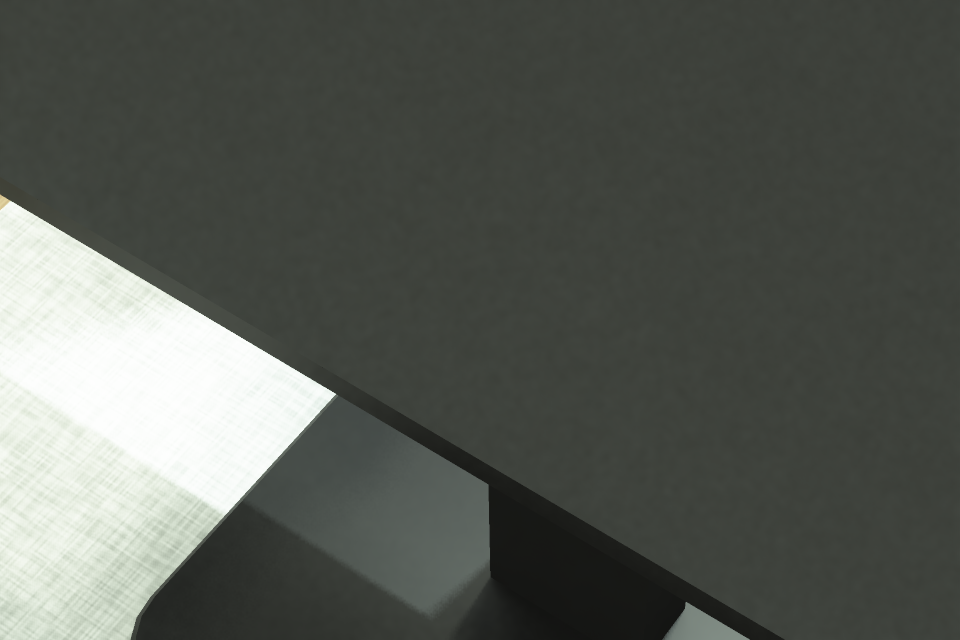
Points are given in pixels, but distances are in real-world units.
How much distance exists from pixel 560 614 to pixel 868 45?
0.299m

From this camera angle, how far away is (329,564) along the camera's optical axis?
0.655 m

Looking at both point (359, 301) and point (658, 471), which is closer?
point (658, 471)

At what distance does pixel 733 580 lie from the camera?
54.0 centimetres

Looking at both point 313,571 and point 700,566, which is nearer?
point 700,566

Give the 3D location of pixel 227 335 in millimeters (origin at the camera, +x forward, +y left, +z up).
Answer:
(722, 86, -5)

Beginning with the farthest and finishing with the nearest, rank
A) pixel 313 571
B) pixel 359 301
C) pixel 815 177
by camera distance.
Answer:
pixel 313 571
pixel 359 301
pixel 815 177

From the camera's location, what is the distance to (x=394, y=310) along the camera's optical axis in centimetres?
55.1

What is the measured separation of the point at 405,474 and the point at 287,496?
0.038m

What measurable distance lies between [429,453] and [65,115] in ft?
0.549

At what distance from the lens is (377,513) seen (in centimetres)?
66.6

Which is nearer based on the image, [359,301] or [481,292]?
[481,292]

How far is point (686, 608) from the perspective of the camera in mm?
644

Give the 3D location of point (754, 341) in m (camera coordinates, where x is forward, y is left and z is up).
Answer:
(0.462, -0.060, -0.005)

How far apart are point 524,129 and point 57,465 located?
288 mm

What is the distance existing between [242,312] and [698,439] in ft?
0.529

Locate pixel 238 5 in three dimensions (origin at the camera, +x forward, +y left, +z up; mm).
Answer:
(496, 57, 74)

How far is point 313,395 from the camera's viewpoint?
2.316 feet

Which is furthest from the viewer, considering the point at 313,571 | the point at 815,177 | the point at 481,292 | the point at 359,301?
the point at 313,571

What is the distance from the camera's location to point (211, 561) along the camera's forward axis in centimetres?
65.6

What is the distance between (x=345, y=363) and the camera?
58.9 centimetres

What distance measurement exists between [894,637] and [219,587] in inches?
8.99

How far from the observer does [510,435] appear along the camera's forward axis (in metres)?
0.559
